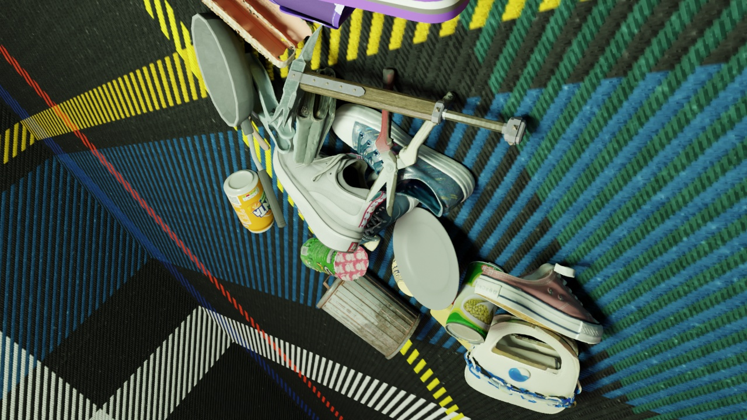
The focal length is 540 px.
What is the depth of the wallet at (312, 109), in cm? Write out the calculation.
Edge pixels: (323, 68), (307, 164)
Actual size ≈ 14.4 cm
Apparent size = √((323 - 307)² + (164 - 68)²) = 97 px
Depth = focal length × actual size / apparent size = 540 × 14.4 / 97 = 80.2 cm
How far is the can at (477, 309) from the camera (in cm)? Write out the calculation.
Edge pixels: (491, 263), (461, 341)
Actual size ≈ 13.5 cm
Apparent size = √((491 - 461)² + (341 - 263)²) = 84 px
Depth = focal length × actual size / apparent size = 540 × 13.5 / 84 = 86.8 cm
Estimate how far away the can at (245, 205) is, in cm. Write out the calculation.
Edge pixels: (235, 171), (262, 232)
Actual size ≈ 14.9 cm
Apparent size = √((262 - 235)² + (232 - 171)²) = 67 px
Depth = focal length × actual size / apparent size = 540 × 14.9 / 67 = 120.1 cm
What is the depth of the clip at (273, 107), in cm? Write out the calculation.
Edge pixels: (246, 54), (291, 149)
Actual size ≈ 16.5 cm
Apparent size = √((291 - 246)² + (149 - 54)²) = 105 px
Depth = focal length × actual size / apparent size = 540 × 16.5 / 105 = 84.9 cm
